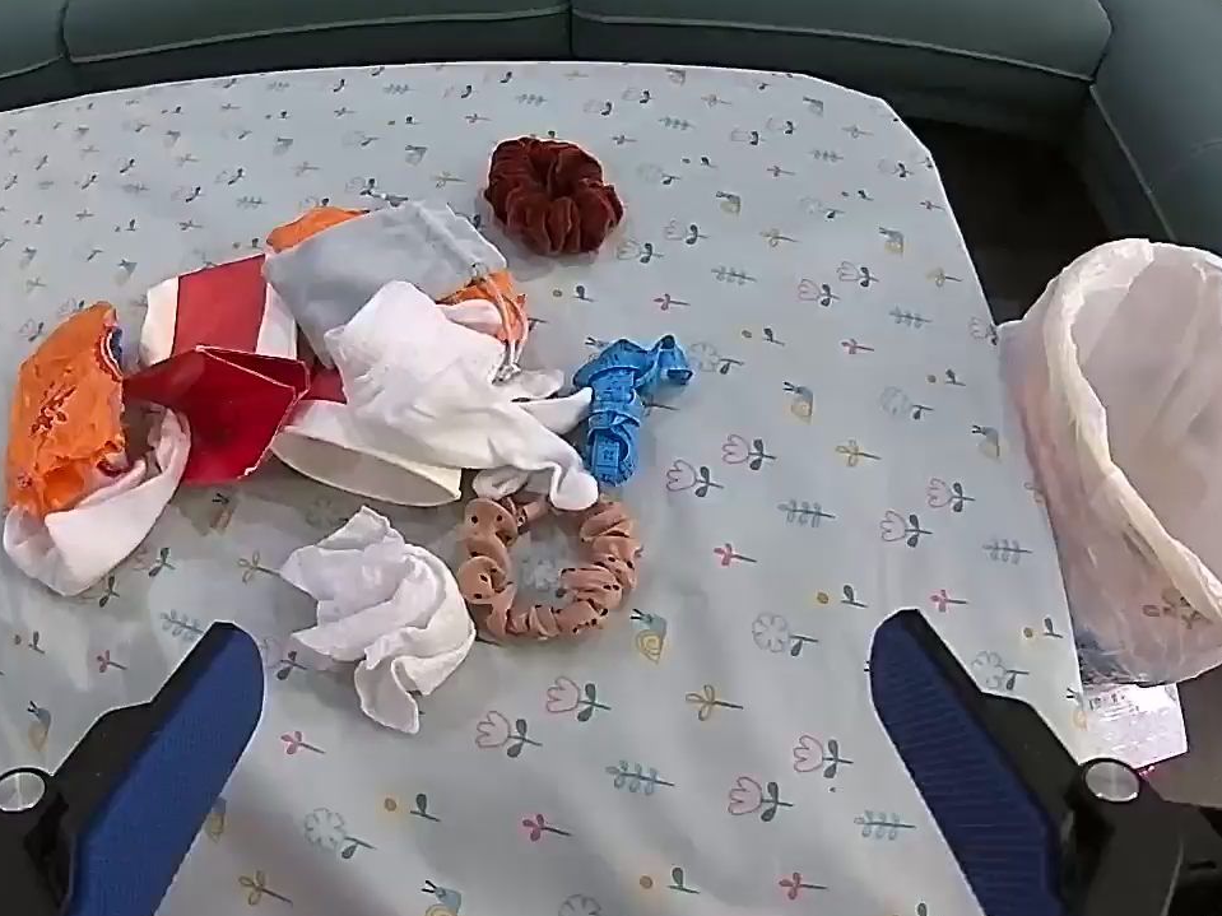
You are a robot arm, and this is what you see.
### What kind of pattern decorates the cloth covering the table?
Flowers, leaves and snails

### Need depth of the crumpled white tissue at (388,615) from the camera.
I'd estimate 10.7 inches.

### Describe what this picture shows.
Two blue gripper fingers reach over a patterned tablecloth holding scrunchies, crumpled white cloths, a grey drawstring pouch, a blue tape measure and other small items, with a lined bin to the right.

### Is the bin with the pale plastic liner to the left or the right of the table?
Right

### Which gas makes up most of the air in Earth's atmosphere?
Nitrogen

